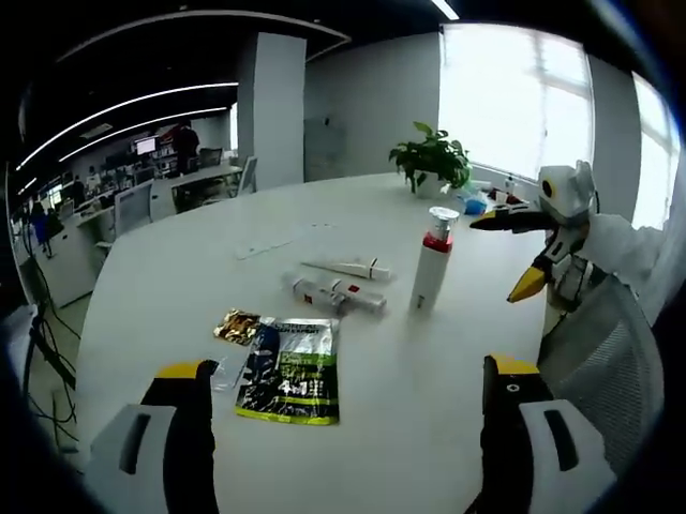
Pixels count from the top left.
estimated depth of the potted plant at pixel <434, 161>: 88.8 cm
the pump bottle at pixel <431, 263> vs the green-and-black sachet at pixel <292, 371> nearer: the green-and-black sachet
depth at the small gold packet at pixel <238, 326>: 30.3 cm
farther object (the round white table at pixel <161, 278> | the spot at pixel <281, 392>): the round white table at pixel <161, 278>
distance between the spot at pixel <205, 232> and the round white table at pixel <161, 278>: 24.6 cm
d(the small gold packet at pixel <238, 326>, the pump bottle at pixel <431, 263>): 29.2 cm
the spot at pixel <273, 375> compared to the spot at pixel <448, 270>, nearer: the spot at pixel <273, 375>
more distant: the spot at pixel <383, 82> or the spot at pixel <299, 364>: the spot at pixel <383, 82>
